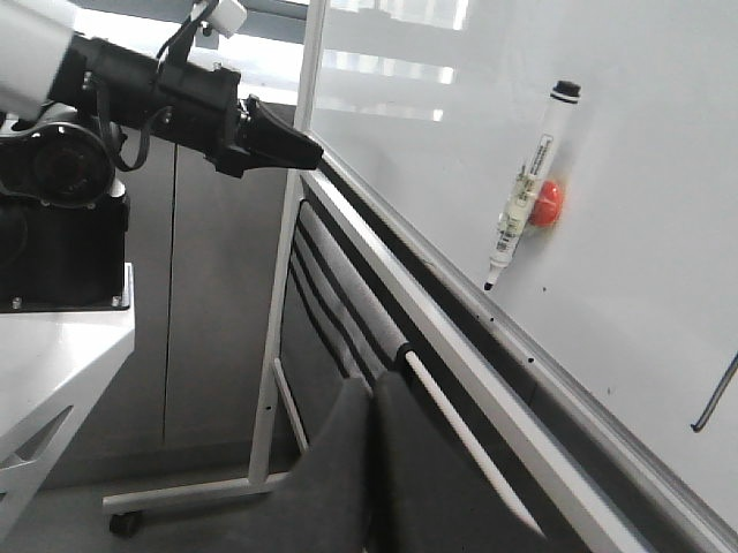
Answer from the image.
What is the true 3D distance from pixel (188, 521) to pixel (371, 105)?
Answer:
About 104 centimetres.
For this image, determine the depth of pixel (466, 318).
Answer:
44 centimetres.
need distance pixel (633, 42) to pixel (466, 318)
Answer:
Just about 22 centimetres.
Find the depth of pixel (641, 36).
Answer:
Somewhere near 29 centimetres.
Compare the depth of pixel (713, 442) and pixel (188, 521); which is closer to the camera?
Answer:
Pixel (713, 442) is closest.
How far is pixel (371, 105) from where the picture was taken?
Answer:
Its depth is about 63 centimetres.
Quick one: depth of pixel (633, 42)?
Answer:
30 centimetres or so.
